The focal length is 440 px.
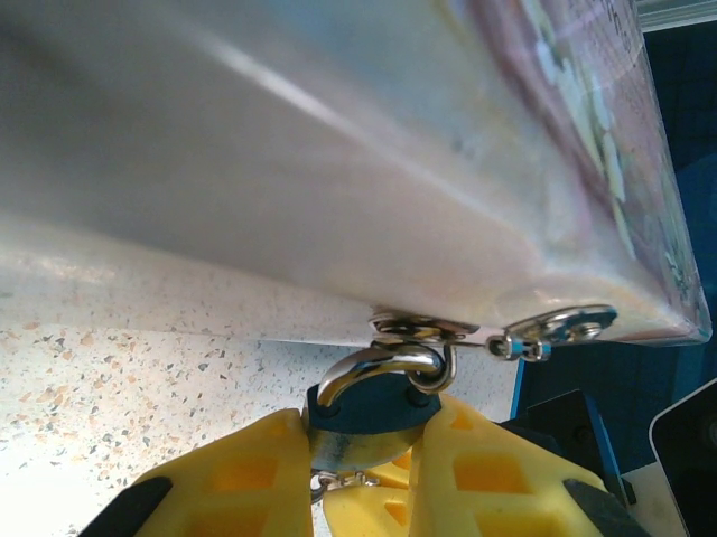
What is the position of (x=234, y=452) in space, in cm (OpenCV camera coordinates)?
(-2.0, 3.0, 7.0)

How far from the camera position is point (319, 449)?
7.0 cm

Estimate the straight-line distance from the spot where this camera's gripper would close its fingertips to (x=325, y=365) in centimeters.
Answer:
14.9

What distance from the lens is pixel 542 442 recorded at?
0.140m

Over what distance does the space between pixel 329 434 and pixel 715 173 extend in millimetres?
649

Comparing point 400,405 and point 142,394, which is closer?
point 400,405

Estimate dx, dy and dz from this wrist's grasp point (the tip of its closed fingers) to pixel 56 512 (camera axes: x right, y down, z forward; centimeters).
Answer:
(-9.7, 4.4, 4.4)

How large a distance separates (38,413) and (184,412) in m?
0.051

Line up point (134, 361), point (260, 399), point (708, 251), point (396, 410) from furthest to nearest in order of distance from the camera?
point (708, 251), point (260, 399), point (134, 361), point (396, 410)

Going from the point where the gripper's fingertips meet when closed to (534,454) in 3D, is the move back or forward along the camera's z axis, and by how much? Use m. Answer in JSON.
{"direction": "back", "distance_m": 0.025}

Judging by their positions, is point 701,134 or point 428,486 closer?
point 428,486

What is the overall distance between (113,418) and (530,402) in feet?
1.916

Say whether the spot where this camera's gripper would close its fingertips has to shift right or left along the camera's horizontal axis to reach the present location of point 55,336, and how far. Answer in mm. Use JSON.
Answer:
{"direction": "left", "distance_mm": 93}

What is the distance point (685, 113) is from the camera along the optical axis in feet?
1.822

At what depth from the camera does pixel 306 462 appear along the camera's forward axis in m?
0.067

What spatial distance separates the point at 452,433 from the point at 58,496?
5.30 inches

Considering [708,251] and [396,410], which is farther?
[708,251]

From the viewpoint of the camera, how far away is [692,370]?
0.514m

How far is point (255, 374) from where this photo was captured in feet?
0.653

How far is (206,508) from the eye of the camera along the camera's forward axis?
0.188 feet

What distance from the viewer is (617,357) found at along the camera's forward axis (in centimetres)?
55.9

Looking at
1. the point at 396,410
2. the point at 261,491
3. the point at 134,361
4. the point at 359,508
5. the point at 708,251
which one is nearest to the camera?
the point at 261,491

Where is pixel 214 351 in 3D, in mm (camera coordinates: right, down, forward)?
(-59, 35, 179)

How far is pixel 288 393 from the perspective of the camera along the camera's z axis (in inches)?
8.58

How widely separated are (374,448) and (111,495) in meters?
0.121

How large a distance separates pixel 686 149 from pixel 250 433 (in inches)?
26.34

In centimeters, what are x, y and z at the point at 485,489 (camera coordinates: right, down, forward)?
(2.0, 3.5, 6.8)
